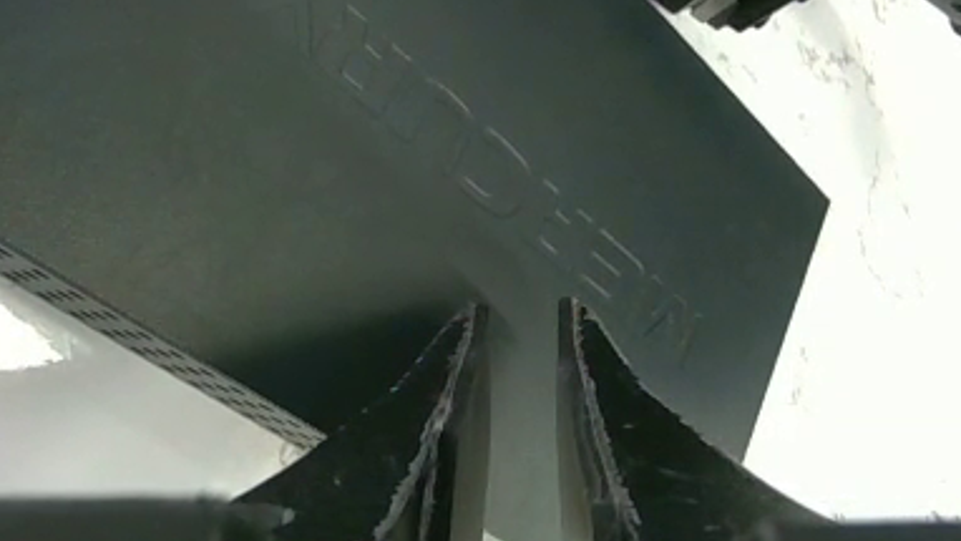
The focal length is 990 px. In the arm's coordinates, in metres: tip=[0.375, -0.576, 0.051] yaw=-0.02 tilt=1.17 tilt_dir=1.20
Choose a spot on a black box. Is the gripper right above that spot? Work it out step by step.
Black box: pixel (275, 81)
Where the gripper would land: (401, 329)
Offset right in the image ≈ -0.038 m
Offset up in the image ≈ 0.032 m
Image right, in the arm's axes = (cos(yaw), sin(yaw)) = (cos(-0.02), sin(-0.02)) = (1.000, -0.020)
Image up, in the arm's axes = (-sin(yaw), cos(yaw)) = (0.020, 1.000)
Move = offset right × image right + offset up × image up = -0.038 × (1.000, -0.020) + 0.032 × (0.020, 1.000) = (-0.037, 0.033) m
New position = tip + move = (0.375, -0.576) + (-0.037, 0.033) = (0.338, -0.543) m
Distance to move = √((-0.037)² + 0.033²) = 0.050 m
Lined up (within 0.02 m)? 0.050 ≥ 0.02, so no
